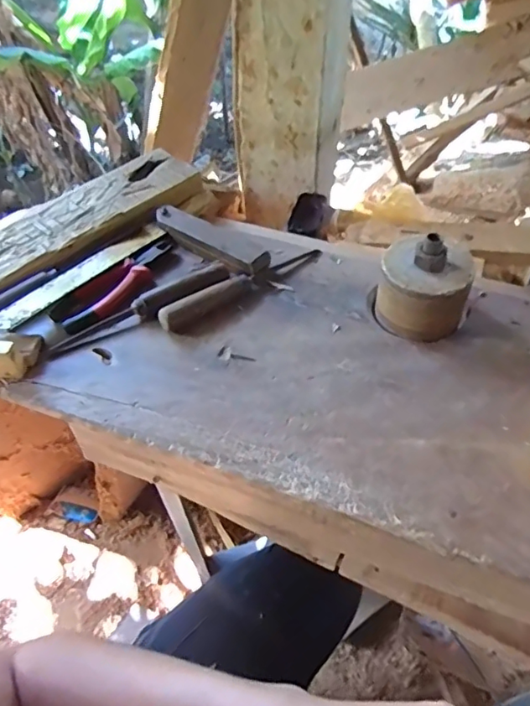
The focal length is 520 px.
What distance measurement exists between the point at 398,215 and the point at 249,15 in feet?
1.227

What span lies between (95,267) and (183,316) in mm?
155

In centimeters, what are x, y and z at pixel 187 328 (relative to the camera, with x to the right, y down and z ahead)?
(-9.4, -3.0, 63.2)

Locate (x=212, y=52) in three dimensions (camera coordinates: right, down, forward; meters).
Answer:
(-0.101, -0.580, 1.006)

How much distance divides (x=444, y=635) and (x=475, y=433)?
1.320 ft

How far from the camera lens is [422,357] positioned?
58.8cm

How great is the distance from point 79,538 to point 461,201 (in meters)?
1.800

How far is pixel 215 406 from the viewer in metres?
0.565

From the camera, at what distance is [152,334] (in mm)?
635

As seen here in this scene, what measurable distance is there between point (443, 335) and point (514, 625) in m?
0.299

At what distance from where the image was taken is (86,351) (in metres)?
0.630

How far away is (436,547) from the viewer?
18.11 inches

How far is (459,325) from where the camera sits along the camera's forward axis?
2.023 feet

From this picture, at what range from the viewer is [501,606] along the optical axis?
19.27 inches

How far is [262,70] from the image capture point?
2.684ft

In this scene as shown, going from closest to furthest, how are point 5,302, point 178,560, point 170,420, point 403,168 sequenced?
point 170,420 → point 5,302 → point 178,560 → point 403,168

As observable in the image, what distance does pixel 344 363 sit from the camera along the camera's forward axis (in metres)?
0.587

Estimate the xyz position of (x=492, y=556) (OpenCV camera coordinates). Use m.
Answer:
(0.194, 0.174, 0.445)

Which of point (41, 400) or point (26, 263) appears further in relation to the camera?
point (26, 263)

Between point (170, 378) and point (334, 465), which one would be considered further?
point (170, 378)

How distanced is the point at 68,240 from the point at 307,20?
458 mm

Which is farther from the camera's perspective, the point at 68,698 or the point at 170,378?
the point at 170,378

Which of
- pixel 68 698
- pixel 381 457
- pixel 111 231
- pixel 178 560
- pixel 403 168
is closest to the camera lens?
pixel 68 698
